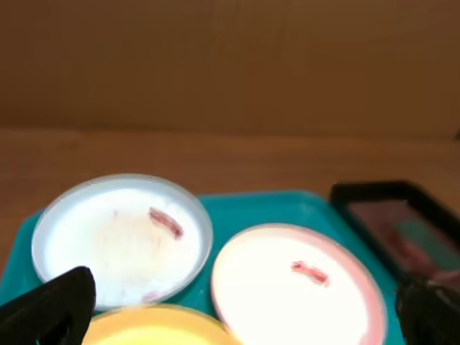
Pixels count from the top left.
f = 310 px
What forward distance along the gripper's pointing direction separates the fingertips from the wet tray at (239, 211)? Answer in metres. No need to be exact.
0.31 metres.

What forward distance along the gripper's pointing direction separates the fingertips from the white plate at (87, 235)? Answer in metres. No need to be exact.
0.21 metres.

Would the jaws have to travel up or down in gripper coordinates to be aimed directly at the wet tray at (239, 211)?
Down.

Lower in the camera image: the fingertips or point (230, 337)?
Point (230, 337).

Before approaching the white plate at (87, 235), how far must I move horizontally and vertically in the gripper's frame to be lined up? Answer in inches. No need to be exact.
7 inches to the left and 6 inches down.

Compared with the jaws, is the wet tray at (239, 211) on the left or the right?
Left.

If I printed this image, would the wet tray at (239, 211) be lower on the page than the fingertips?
No.

